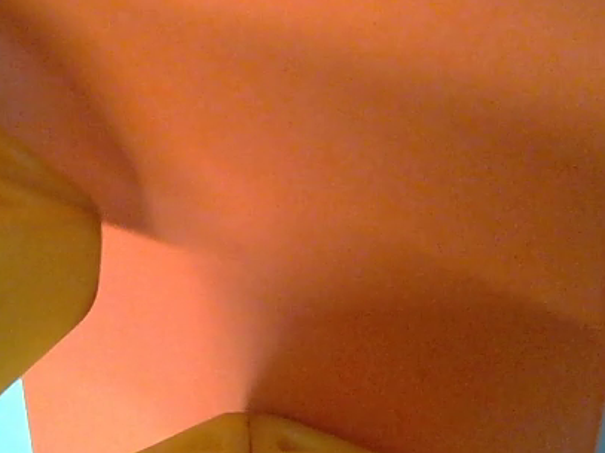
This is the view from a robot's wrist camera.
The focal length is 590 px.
For this image, determine the depth of the spot at (95, 100). (in cm)
8.7
Check whether the distance from the camera to the spot at (485, 281) exceeds 10 centimeters. (Y/N)
N.
Next, the distance between the spot at (425, 333) and the spot at (219, 186). (in cm)
3.3
what depth is the spot at (219, 186) at
(in cm)
8.1
